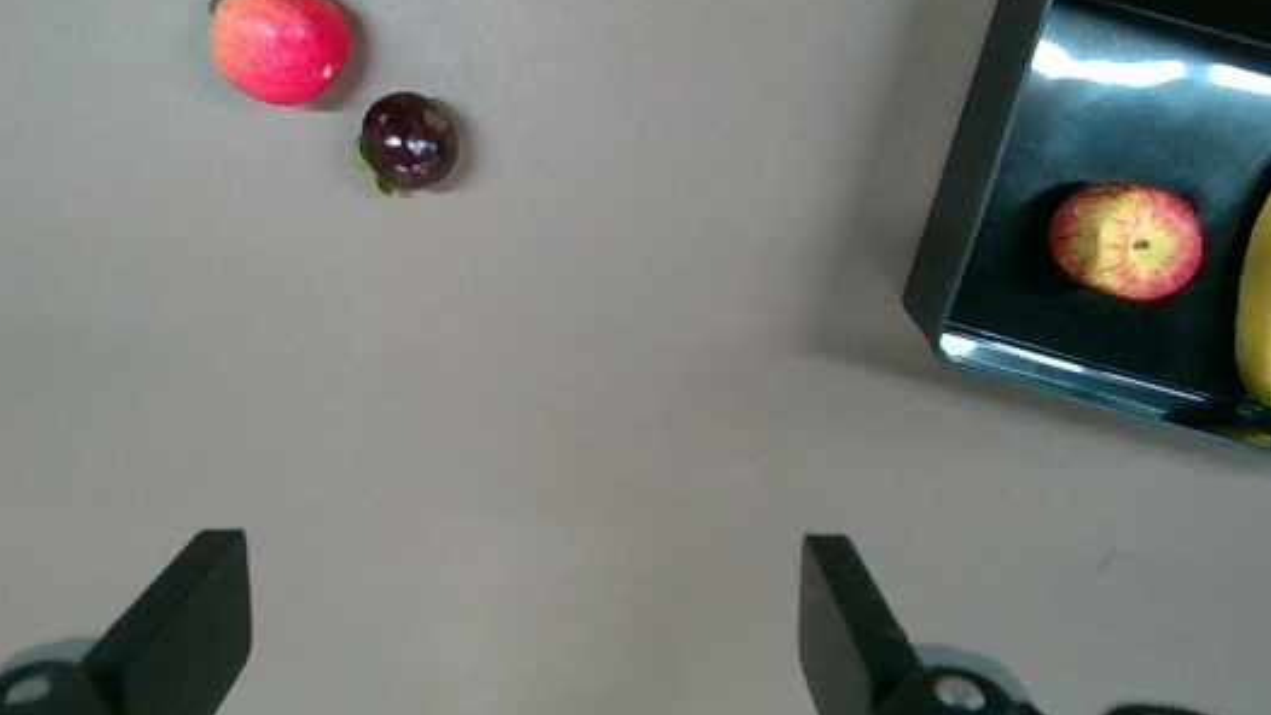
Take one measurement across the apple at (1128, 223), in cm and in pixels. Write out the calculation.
True size ≈ 6.8 cm
Opposite edges: (1116, 299), (1135, 182)
Size in the image = √((1135 - 1116)² + (299 - 182)²) = 119 px
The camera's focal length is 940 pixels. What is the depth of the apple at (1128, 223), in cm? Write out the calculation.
Depth = focal length · true size / size in the image = 940 · 6.8 / 119 = 53.7 cm
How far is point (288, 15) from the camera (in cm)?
54.3
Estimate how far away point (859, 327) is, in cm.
61.2
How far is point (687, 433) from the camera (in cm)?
62.7
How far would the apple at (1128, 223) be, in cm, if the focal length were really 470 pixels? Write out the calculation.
Depth = focal length · true size / size in the image = 470 · 6.8 / 119 = 26.9 cm
